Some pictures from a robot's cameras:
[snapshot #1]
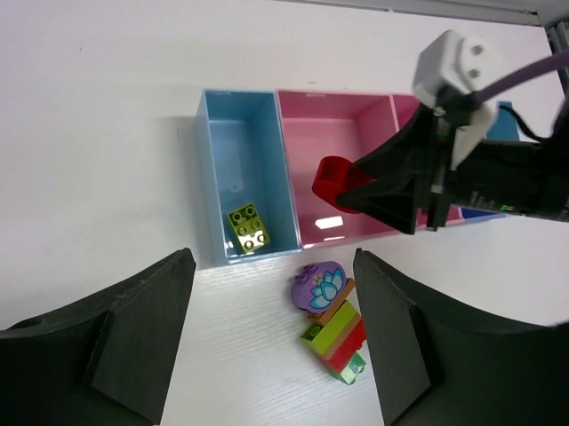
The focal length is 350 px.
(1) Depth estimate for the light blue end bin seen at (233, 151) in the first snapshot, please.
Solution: The depth is 397mm.
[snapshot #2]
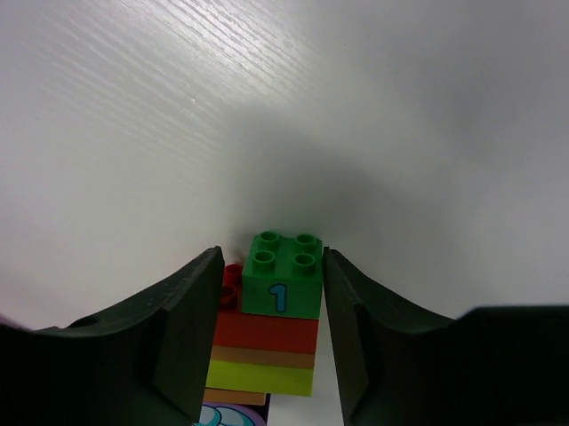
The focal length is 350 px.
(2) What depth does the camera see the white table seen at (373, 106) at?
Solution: It's 132mm away.
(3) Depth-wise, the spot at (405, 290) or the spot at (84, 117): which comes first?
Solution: Closer: the spot at (84, 117)
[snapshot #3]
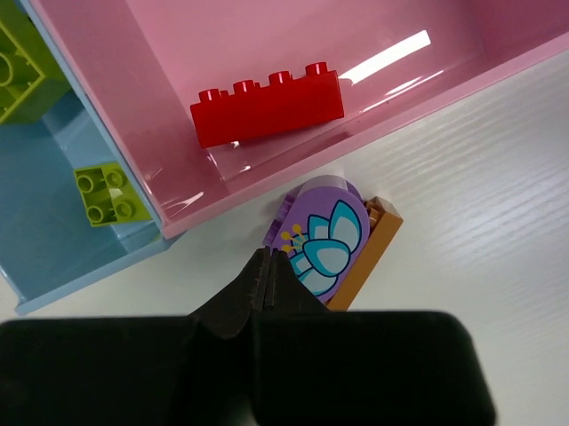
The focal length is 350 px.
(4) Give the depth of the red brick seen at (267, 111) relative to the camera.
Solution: I'd estimate 145mm.
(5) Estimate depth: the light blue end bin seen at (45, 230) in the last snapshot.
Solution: Maybe 161mm.
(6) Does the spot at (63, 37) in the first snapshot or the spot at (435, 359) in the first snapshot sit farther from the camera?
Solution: The spot at (63, 37) in the first snapshot lies farther out.
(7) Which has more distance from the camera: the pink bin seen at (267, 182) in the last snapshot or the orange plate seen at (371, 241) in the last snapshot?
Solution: Probably the orange plate.
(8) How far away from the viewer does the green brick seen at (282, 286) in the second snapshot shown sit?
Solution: 133mm or so.
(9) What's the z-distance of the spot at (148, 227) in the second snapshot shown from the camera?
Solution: About 164mm from the camera.
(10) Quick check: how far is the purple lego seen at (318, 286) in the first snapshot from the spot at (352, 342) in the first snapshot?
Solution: It comes to 76mm.
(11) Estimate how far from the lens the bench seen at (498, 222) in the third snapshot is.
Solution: I'd estimate 179mm.
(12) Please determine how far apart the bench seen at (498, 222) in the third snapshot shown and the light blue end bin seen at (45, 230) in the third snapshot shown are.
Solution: About 223mm, straight-line.
